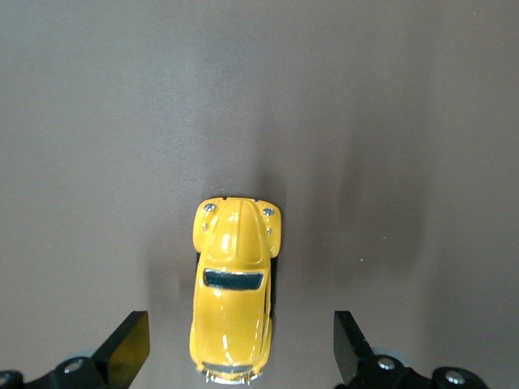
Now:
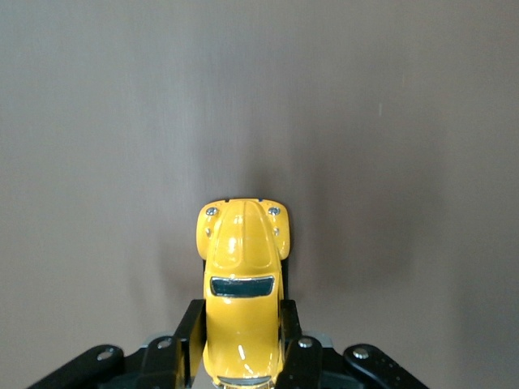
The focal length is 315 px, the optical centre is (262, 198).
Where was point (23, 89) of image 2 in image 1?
[49, 213]
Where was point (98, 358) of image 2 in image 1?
on the gripper
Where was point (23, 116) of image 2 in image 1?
[47, 235]
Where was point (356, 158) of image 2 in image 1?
[335, 300]
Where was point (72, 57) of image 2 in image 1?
[96, 191]
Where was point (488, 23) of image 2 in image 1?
[458, 202]
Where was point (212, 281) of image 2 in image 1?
moved
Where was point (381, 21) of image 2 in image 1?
[369, 190]
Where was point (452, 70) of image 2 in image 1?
[425, 237]
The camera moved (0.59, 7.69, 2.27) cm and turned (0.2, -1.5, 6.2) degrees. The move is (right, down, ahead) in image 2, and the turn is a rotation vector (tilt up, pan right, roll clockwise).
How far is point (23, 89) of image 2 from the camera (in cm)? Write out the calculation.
In image 1: (49, 213)
Lens distortion: small
Corrected for the turn = (49, 213) rotated by (-0.2, 1.5, -6.2) degrees = (64, 236)
Disparity in y = 236 − 89 = 147 px
Pixels from centre = 236 − 198 = 38 px
Depth = (focal length × move down − pixels from centre × move ahead) ÷ disparity = (315 × 7.69 − 38 × 2.27) ÷ 147 = (2422.35 − 86.26) ÷ 147 = 2336.09 ÷ 147 = 15.9 cm
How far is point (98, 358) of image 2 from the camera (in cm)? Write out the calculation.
In image 1: it moves with the camera, so can't triangulate
Depth ≈ 10.6 cm
